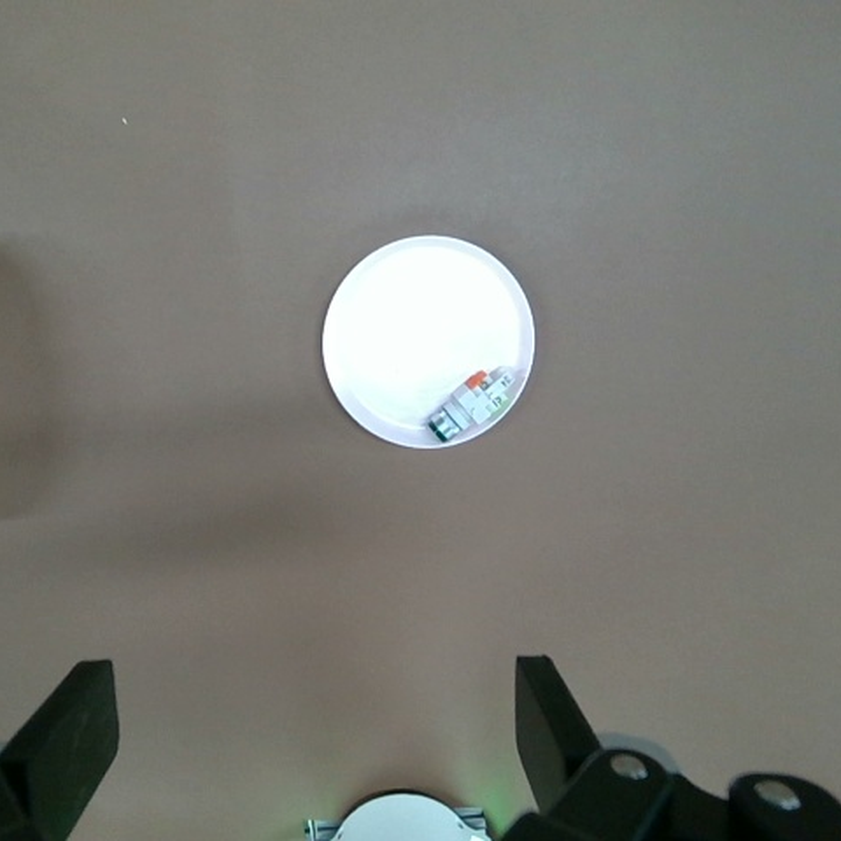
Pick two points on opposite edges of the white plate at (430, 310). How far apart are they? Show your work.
Real size ≈ 18.4 cm
Edge pixels: (428, 237), (428, 447)
Size in pixels = 447 - 237 = 210 px
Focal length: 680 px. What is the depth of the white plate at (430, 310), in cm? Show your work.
Depth = focal length × real size / size in pixels = 680 × 18.4 / 210 = 59.6 cm
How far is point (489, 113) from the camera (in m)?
0.568
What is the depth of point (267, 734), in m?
0.686
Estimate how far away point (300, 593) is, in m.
0.655
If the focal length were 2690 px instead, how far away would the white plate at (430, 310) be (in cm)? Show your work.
Depth = focal length × real size / size in pixels = 2690 × 18.4 / 210 = 235.7 cm
